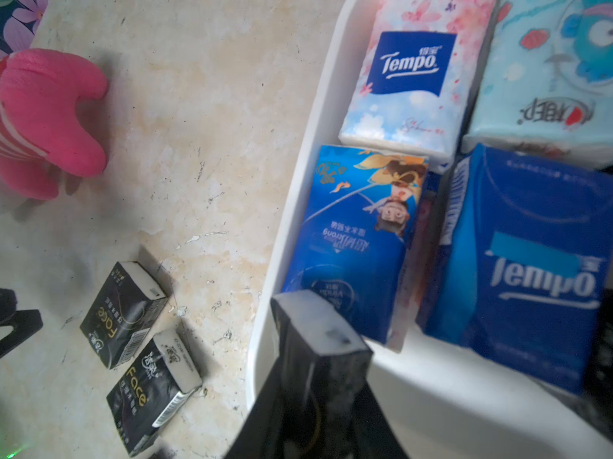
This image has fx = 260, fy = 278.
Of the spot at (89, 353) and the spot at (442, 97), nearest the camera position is the spot at (442, 97).
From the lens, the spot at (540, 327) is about 0.087 m away.
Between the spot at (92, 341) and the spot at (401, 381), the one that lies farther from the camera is the spot at (92, 341).
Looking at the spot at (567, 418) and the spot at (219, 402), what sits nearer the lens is the spot at (567, 418).
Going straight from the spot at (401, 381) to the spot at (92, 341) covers 0.227 m.
